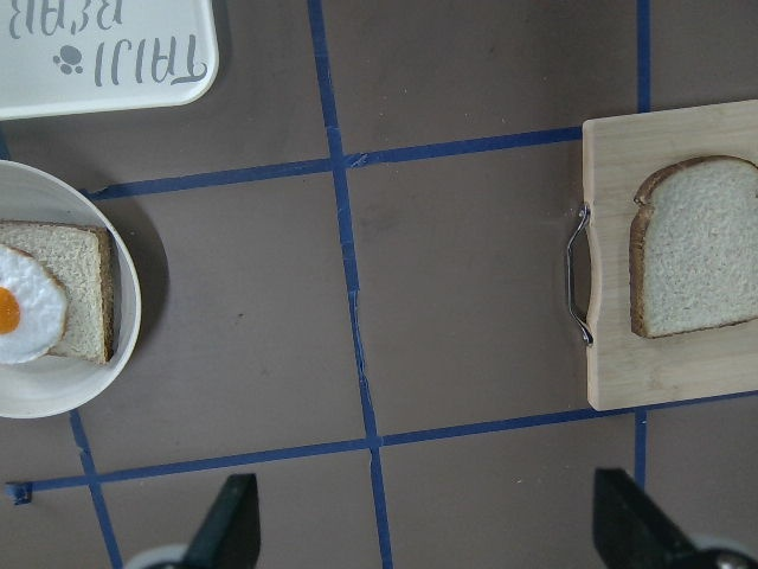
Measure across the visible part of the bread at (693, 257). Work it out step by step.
Real span: about 13.4 cm
Endpoints: (693, 159), (693, 330)
Span in pixels = 330 - 159 = 171 px
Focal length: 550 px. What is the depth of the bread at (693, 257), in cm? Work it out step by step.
Distance from the camera = focal length * real span / span in pixels = 550 * 13.4 / 171 = 43.1 cm
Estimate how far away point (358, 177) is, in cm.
42.0
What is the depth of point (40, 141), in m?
0.40
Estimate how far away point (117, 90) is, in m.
0.40
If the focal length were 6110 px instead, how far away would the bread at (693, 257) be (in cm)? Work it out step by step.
Distance from the camera = focal length * real span / span in pixels = 6110 * 13.4 / 171 = 478.8 cm
